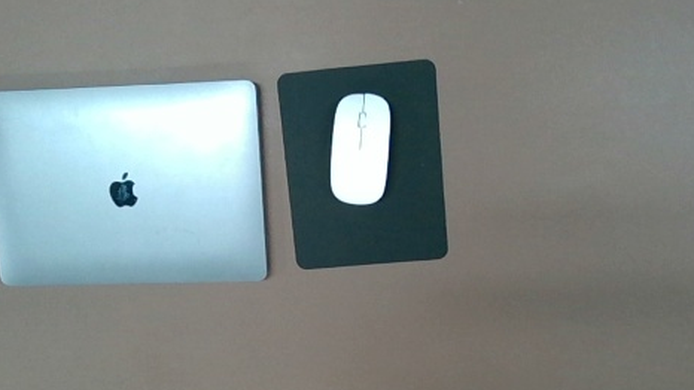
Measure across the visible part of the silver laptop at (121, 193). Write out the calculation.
Physical span: about 21.2 cm
Endpoints: (117, 86), (126, 282)
Apparent span = sqrt((126 - 117)^2 + (282 - 86)^2) = 196 px
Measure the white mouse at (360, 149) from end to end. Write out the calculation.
Physical span: about 11.2 cm
Endpoints: (360, 94), (360, 204)
Apparent span = 204 - 94 = 110 px
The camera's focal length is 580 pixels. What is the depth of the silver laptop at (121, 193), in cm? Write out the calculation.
Distance from the camera = focal length * physical span / apparent span = 580 * 21.2 / 196 = 62.7 cm
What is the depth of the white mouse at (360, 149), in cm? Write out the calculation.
Distance from the camera = focal length * physical span / apparent span = 580 * 11.2 / 110 = 59.1 cm
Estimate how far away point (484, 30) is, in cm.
58.4
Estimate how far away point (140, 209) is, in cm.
62.5
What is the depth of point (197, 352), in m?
0.65
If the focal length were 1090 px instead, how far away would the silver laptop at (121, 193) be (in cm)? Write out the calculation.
Distance from the camera = focal length * physical span / apparent span = 1090 * 21.2 / 196 = 117.9 cm
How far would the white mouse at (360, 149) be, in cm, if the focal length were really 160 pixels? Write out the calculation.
Distance from the camera = focal length * physical span / apparent span = 160 * 11.2 / 110 = 16.3 cm
